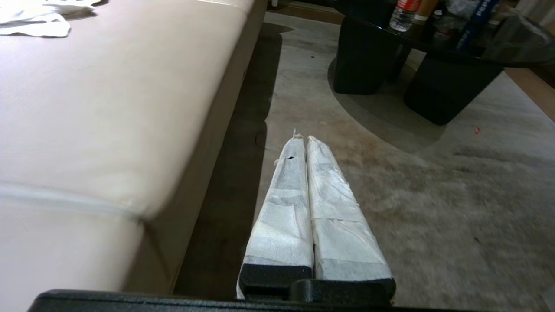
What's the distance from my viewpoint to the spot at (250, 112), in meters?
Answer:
Approximately 1.206 meters.
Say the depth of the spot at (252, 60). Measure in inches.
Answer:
I'd say 59.5 inches.
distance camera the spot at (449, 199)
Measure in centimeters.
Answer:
It's about 101.3 centimeters away.
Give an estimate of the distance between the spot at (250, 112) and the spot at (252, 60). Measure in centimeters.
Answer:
The distance is about 44.9 centimeters.
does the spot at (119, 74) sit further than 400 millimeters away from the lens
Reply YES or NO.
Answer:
YES.
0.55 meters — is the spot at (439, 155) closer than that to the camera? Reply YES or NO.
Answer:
NO.
